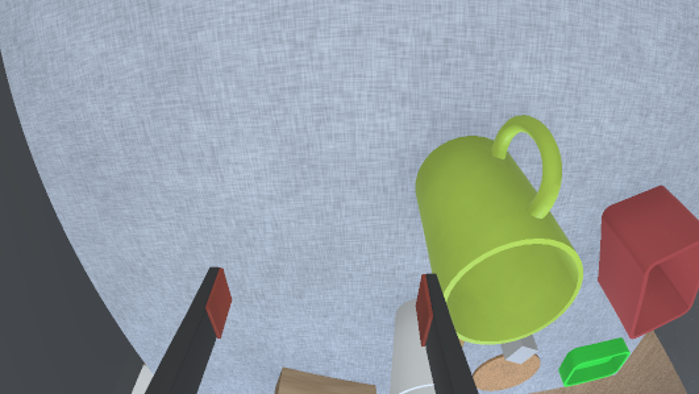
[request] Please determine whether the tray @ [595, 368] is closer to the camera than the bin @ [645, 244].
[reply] Nope
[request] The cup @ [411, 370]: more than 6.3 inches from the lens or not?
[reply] Yep
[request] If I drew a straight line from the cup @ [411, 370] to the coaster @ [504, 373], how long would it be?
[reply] 8.6 inches
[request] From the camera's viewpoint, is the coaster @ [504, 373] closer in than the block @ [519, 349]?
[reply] Nope
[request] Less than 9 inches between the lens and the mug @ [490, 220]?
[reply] Yep
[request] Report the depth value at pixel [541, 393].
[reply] 81.9 inches
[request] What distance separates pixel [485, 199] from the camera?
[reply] 7.3 inches
